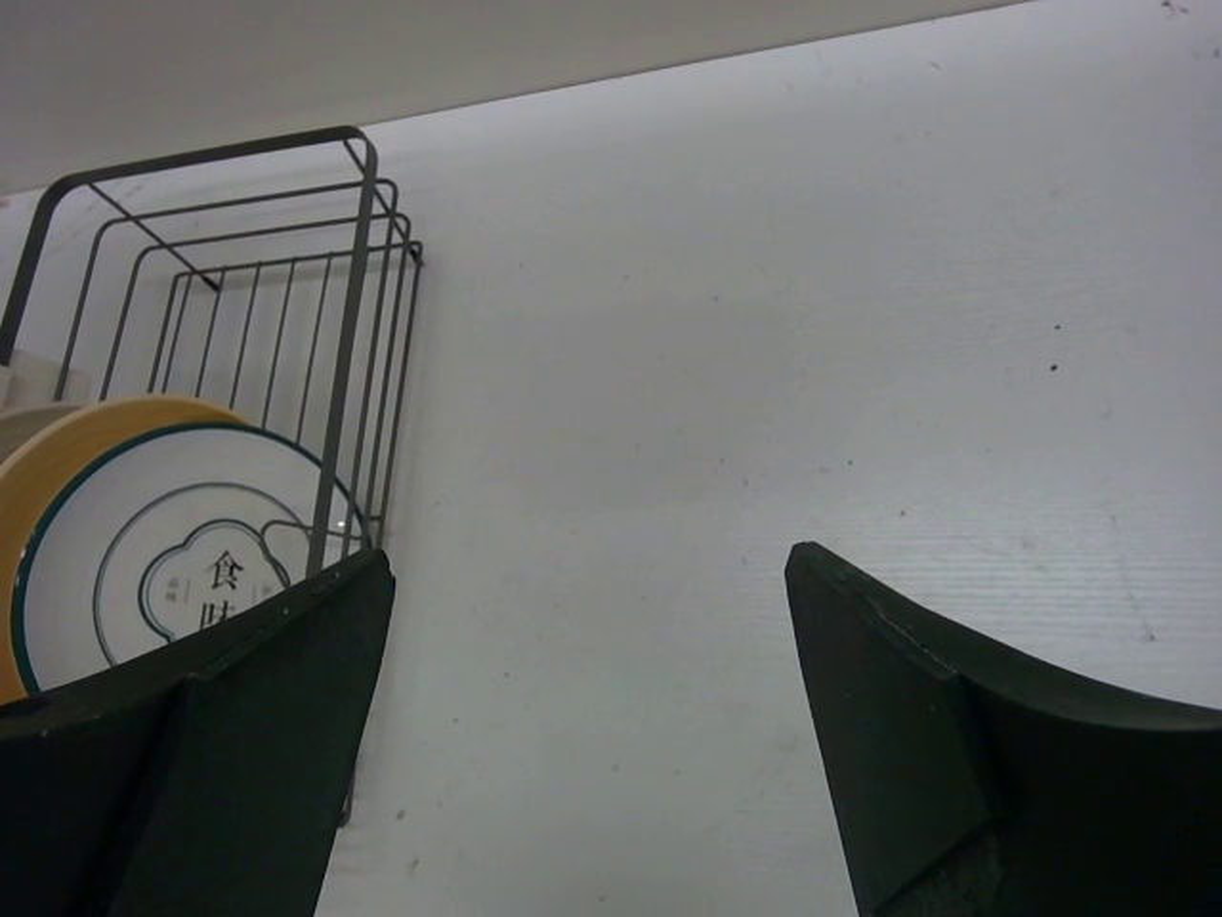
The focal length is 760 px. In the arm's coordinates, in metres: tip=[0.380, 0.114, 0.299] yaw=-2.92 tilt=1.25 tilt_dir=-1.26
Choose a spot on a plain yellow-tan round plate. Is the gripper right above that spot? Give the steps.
Plain yellow-tan round plate: pixel (58, 453)
Where the gripper would land: (744, 676)
Offset right in the image ≈ -0.272 m
Offset up in the image ≈ 0.087 m
Image right, in the arm's axes = (cos(yaw), sin(yaw)) = (cos(-2.92), sin(-2.92)) = (-0.976, -0.220)
Image up, in the arm's axes = (-sin(yaw), cos(yaw)) = (0.220, -0.976)
Move = offset right * image right + offset up * image up = -0.272 * (-0.976, -0.220) + 0.087 * (0.220, -0.976) = (0.285, -0.025) m
New position = tip + move = (0.380, 0.114) + (0.285, -0.025) = (0.665, 0.089) m
Distance to move = sqrt(0.285^2 + (-0.025)^2) = 0.286 m
Lined up (within 0.02 m)? 0.286 >= 0.02, so no
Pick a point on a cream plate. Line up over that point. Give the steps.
Cream plate: pixel (176, 533)
Where the gripper would land: (744, 676)
Offset right in the image ≈ -0.264 m
Offset up in the image ≈ 0.067 m
Image right, in the arm's axes = (cos(yaw), sin(yaw)) = (cos(-2.92), sin(-2.92)) = (-0.976, -0.220)
Image up, in the arm's axes = (-sin(yaw), cos(yaw)) = (0.220, -0.976)
Move = offset right * image right + offset up * image up = -0.264 * (-0.976, -0.220) + 0.067 * (0.220, -0.976) = (0.272, -0.007) m
New position = tip + move = (0.380, 0.114) + (0.272, -0.007) = (0.652, 0.107) m
Distance to move = sqrt(0.272^2 + (-0.007)^2) = 0.272 m
Lined up before moving (within 0.02 m)? 0.272 >= 0.02, so no
